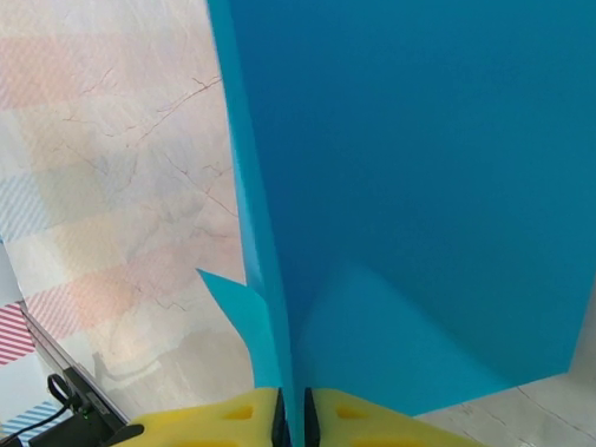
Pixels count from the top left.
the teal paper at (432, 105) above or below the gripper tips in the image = above
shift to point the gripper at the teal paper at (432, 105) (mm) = right 24; up 57
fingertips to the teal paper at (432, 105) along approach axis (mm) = 16
